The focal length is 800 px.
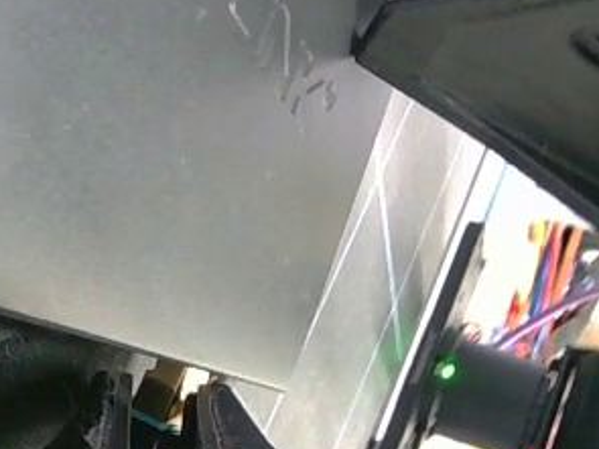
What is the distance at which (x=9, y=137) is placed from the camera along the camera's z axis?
82 millimetres

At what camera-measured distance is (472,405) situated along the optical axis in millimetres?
465

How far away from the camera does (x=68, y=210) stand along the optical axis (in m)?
0.093

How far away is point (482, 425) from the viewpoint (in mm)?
464

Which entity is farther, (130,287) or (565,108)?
(565,108)

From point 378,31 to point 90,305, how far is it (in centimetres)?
7.7

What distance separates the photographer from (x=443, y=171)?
406 millimetres

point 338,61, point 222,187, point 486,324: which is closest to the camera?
point 222,187

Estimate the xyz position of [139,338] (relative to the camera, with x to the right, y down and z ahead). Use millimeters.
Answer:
(-24, 17, 115)

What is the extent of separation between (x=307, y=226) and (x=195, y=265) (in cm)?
3.7

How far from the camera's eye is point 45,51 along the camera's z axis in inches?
3.25

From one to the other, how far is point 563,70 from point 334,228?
0.051 meters

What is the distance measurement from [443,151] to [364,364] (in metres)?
0.108

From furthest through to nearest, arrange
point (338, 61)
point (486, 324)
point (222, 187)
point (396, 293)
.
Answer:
point (486, 324), point (396, 293), point (338, 61), point (222, 187)

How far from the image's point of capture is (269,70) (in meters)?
0.124

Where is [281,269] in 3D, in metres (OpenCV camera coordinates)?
(-0.004, 0.008, 0.149)

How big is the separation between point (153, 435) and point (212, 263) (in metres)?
0.035

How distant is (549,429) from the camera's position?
1.487ft

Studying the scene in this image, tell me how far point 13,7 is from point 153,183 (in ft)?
0.112

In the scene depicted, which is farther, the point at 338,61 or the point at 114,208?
the point at 338,61

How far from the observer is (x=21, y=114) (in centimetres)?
8.2

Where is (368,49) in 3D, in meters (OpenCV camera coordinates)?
(0.012, -0.031, 0.151)

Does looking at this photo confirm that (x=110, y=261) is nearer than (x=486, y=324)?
Yes
